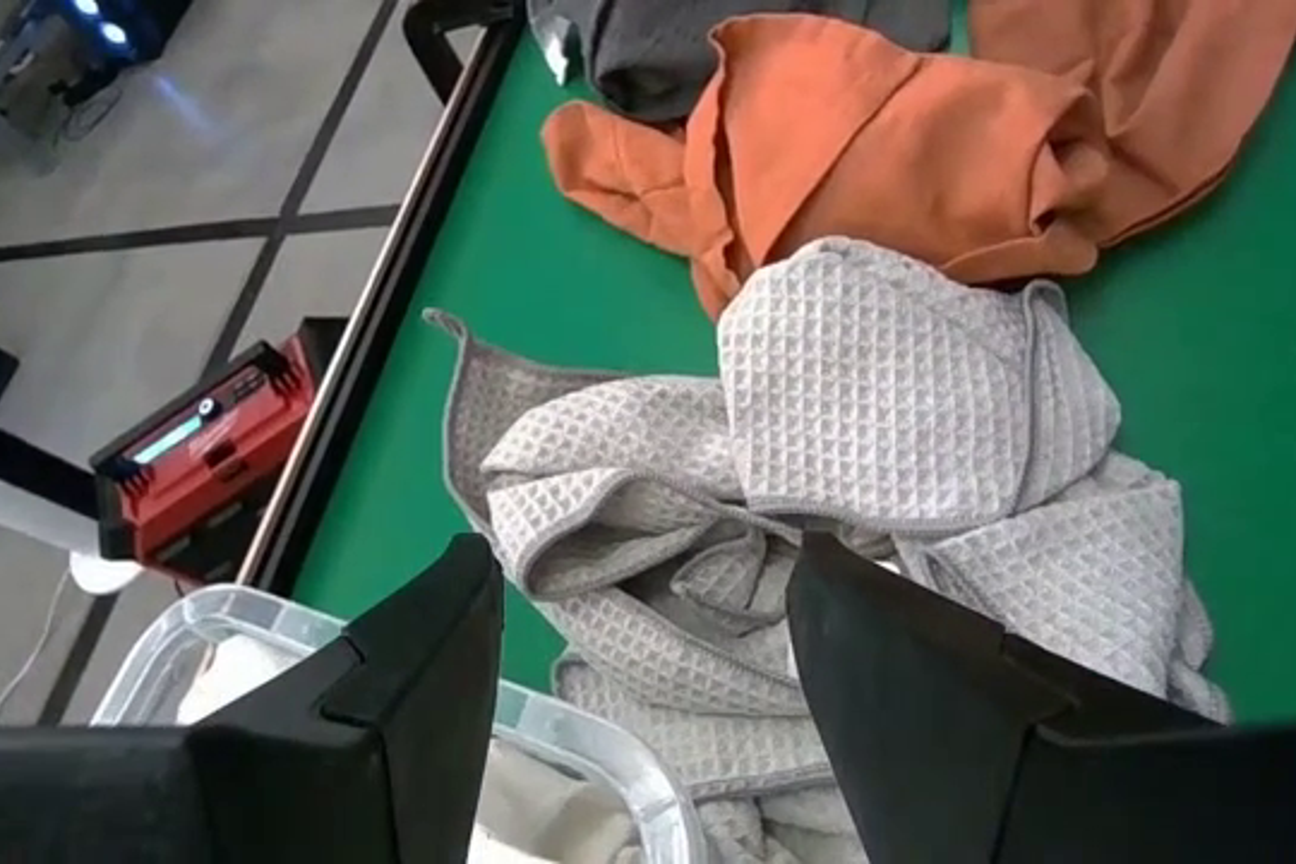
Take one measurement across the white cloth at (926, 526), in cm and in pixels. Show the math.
Real size ≈ 23.7 cm
Edge pixels: (540, 607), (1165, 477)
Size in the image = √((1165 - 540)² + (607 - 477)²) = 638 px
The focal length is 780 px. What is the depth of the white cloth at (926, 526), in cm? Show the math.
Distance = focal length · real size / size in the image = 780 · 23.7 / 638 = 29.0 cm
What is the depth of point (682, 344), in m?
0.410
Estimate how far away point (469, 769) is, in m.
0.085
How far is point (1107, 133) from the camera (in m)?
0.341
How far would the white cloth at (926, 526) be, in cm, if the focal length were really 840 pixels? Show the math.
Distance = focal length · real size / size in the image = 840 · 23.7 / 638 = 31.2 cm
